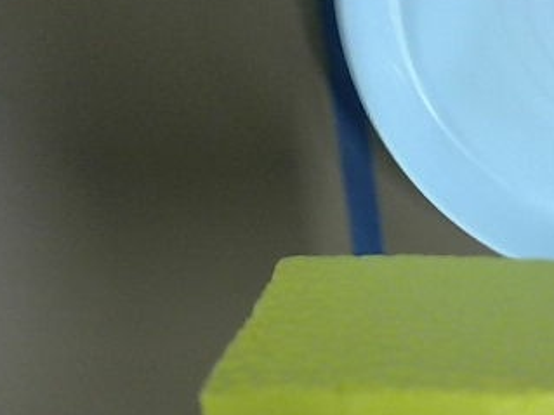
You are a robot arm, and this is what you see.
I need the actual distance from the surface at (37,395) to the surface at (4,407), not the on-screen one. Answer in cm.
~1.4 centimeters

How far off is the surface at (313,195) from whoever took this picture, in cm?
~25.0 centimeters

From where this photo was taken, how far away is the surface at (37,395), in cm?
~29.7 centimeters

16 centimeters: is the surface at (396,82) farther than that from the camera? Reply YES or NO.
YES

